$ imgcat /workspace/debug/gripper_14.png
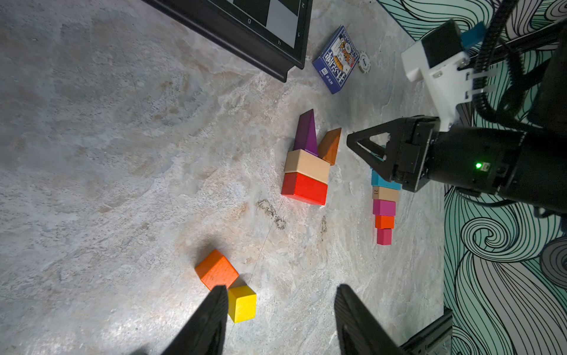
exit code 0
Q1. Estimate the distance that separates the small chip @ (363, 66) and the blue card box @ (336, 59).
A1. 4.1 in.

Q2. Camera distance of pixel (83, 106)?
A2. 6.6 in.

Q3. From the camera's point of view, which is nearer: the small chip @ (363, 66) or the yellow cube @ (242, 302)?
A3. The yellow cube.

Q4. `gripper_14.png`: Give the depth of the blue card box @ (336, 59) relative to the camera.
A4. 12.5 in.

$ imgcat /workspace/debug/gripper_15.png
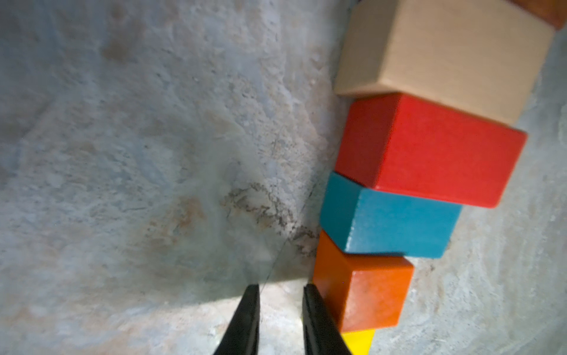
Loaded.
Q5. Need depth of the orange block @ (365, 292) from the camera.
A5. 3.0 in.

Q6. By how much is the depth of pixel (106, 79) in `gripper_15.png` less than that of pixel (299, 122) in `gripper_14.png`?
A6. 8.9 in.

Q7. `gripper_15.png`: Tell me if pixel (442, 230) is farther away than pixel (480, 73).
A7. Yes.

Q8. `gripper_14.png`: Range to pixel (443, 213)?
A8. 23.7 in.

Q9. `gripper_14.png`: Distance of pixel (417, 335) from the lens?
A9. 19.4 in.

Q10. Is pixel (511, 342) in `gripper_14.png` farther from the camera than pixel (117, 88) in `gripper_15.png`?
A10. Yes.

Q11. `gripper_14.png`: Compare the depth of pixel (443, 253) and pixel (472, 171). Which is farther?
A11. Pixel (443, 253).

